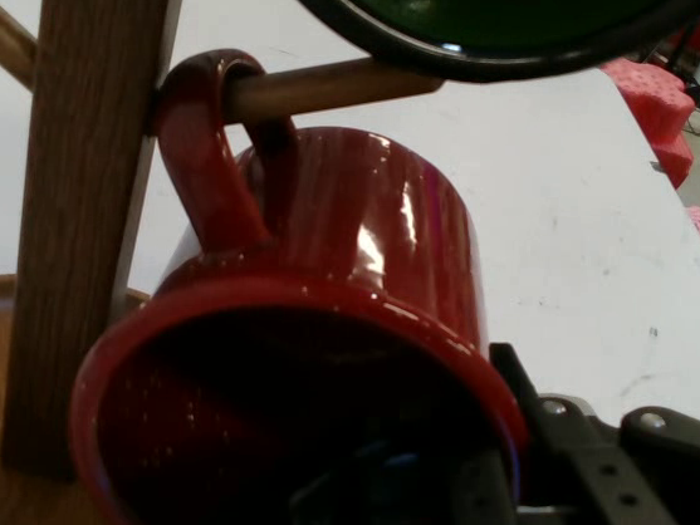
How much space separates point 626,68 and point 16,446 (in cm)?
85.7

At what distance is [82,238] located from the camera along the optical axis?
17.8cm

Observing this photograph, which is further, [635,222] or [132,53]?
[635,222]

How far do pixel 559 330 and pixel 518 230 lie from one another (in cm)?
8.8

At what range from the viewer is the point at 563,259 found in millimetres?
449

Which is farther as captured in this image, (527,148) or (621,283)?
(527,148)

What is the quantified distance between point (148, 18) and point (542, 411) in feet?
0.343

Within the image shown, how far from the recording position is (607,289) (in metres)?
0.437

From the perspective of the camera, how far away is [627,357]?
1.279 feet

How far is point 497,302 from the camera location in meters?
0.396

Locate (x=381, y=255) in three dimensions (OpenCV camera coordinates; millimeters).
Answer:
(6, -1, 140)

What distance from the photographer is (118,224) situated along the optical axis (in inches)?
6.95

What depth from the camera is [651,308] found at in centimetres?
43.4

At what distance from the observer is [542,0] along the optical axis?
118 millimetres

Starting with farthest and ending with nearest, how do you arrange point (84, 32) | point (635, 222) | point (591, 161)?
point (591, 161) → point (635, 222) → point (84, 32)

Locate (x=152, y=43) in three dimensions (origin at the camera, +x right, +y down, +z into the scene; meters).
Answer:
(-0.039, -0.044, 0.152)

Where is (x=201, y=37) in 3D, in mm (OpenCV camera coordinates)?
(-108, -164, 553)

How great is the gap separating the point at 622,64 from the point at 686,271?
0.522 meters

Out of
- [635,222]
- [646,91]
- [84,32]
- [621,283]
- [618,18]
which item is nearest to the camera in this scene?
[618,18]

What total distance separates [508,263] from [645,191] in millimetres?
185

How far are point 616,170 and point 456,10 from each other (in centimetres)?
48.9

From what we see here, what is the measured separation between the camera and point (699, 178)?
6.975 ft
